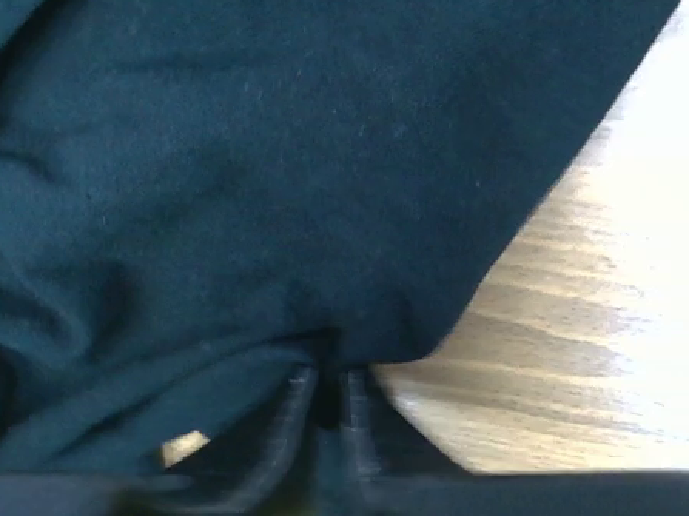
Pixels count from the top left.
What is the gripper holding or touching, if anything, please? Dark blue-green fabric
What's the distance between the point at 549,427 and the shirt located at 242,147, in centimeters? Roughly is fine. 10
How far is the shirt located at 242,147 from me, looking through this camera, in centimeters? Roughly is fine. 14
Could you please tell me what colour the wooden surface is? Light brown
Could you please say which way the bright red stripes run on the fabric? The fabric has no bright red stripes; it looks plain and dark.
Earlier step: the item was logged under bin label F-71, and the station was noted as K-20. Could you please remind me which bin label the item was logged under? F-71
